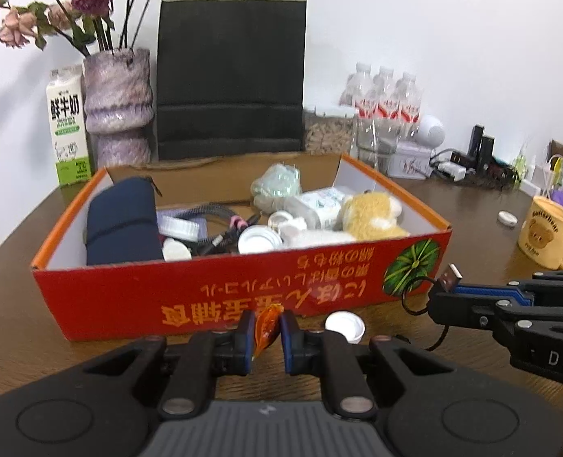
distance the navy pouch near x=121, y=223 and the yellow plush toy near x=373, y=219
approx. 0.217m
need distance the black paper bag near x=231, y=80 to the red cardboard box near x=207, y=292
approx. 0.411m
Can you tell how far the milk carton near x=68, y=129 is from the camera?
approx. 0.449m
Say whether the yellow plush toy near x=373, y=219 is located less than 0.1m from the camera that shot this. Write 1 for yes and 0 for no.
0
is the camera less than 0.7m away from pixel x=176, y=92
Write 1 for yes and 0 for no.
1
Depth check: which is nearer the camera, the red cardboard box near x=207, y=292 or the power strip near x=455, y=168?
the red cardboard box
